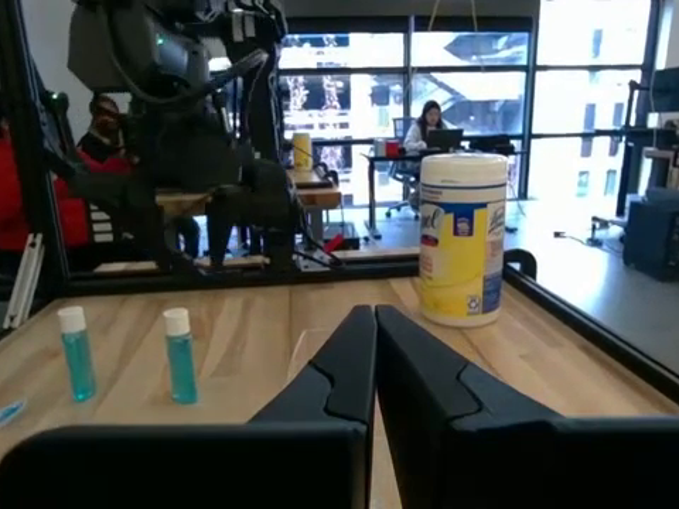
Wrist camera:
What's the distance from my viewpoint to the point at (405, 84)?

Approx. 178.9 inches

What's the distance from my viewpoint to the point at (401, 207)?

Approx. 174.4 inches

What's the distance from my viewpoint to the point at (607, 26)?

Approx. 177.8 inches

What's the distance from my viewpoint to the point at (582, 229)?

Approx. 160.9 inches

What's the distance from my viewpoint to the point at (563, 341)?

Approx. 21.1 inches

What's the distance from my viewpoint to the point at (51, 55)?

Approx. 136.3 inches

